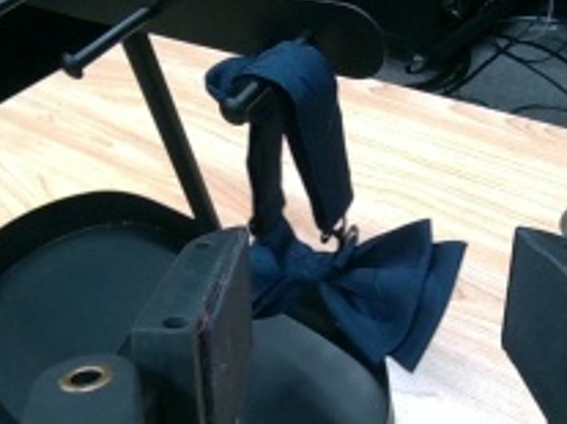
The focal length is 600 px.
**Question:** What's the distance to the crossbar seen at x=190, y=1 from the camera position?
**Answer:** ~20.8 centimeters.

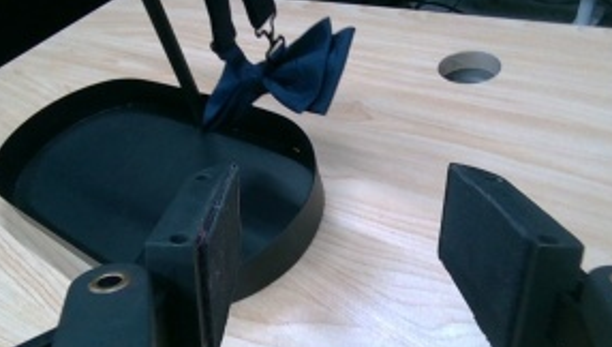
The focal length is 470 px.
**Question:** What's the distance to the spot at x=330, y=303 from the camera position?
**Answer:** ~25.3 centimeters.

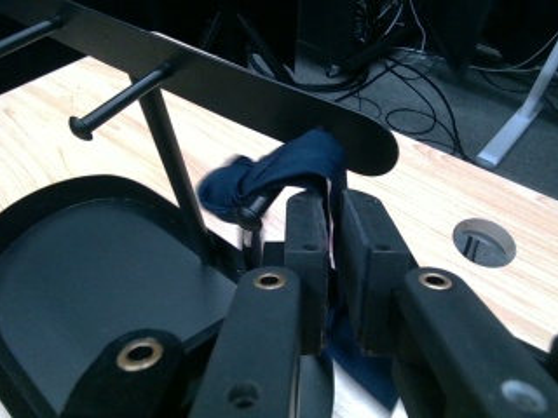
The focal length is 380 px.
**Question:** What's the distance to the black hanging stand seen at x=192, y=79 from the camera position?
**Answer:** ~14.1 centimeters.

